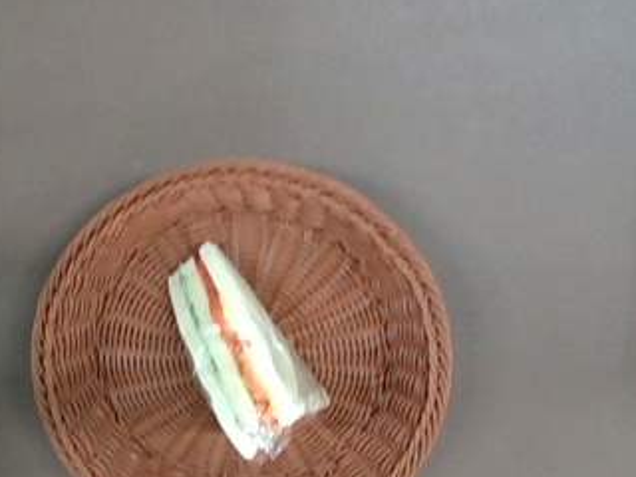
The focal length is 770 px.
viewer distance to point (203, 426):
58.6 cm.
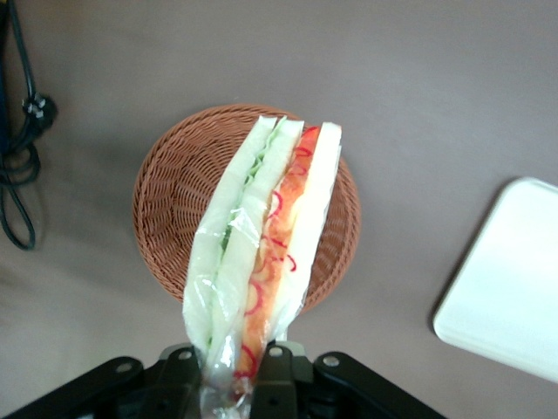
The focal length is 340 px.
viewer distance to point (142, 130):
46.8 cm.
